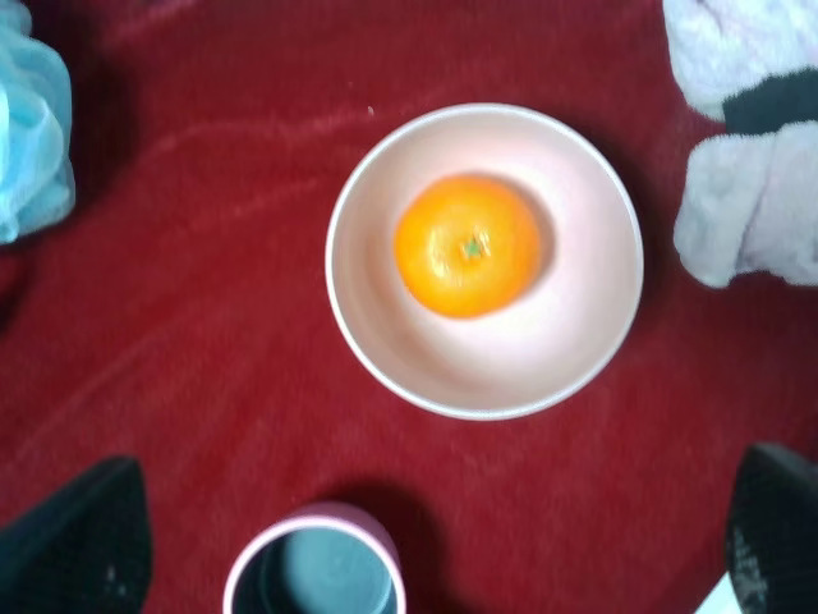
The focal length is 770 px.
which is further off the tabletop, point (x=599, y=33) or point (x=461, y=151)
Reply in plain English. Point (x=461, y=151) is higher.
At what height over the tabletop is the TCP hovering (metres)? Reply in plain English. I'd estimate 0.309 m.
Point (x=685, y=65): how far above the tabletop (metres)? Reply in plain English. Its height is 0.034 m.
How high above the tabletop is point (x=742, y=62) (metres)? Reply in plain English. It's 0.056 m up.
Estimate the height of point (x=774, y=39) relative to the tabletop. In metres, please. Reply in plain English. Its height is 0.064 m.
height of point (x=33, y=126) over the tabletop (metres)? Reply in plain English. It's 0.061 m up.
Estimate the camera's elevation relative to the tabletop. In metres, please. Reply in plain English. The camera is at 0.432 m.
